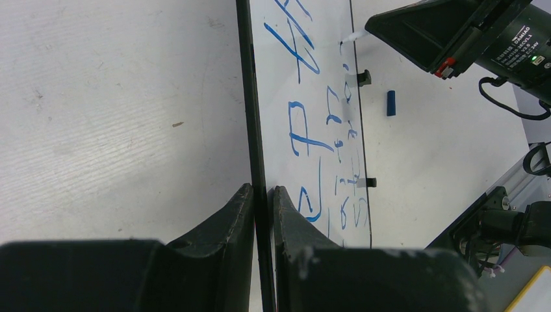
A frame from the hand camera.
camera range to the large white black-rimmed whiteboard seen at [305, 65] = 204 millimetres
distance from fingertips to the small blue cylinder = 375 millimetres
the large white black-rimmed whiteboard sideways correction = Right 27 millimetres
